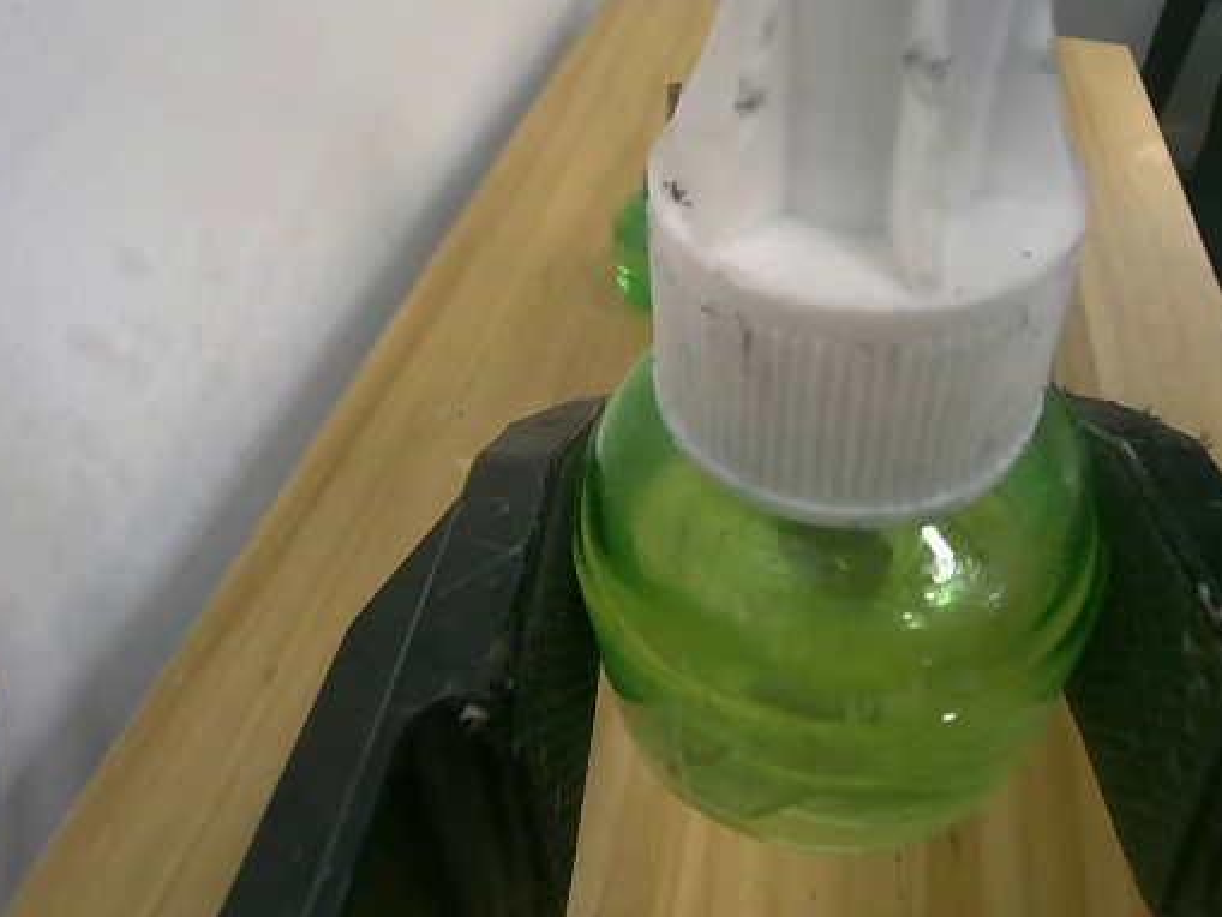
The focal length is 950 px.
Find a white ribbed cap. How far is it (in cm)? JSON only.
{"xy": [870, 200], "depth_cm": 5.5}
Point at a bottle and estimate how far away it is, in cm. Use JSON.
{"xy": [839, 553], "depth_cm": 6.2}
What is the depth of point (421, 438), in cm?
27.2
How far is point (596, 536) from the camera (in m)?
0.07
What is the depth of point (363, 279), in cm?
31.9
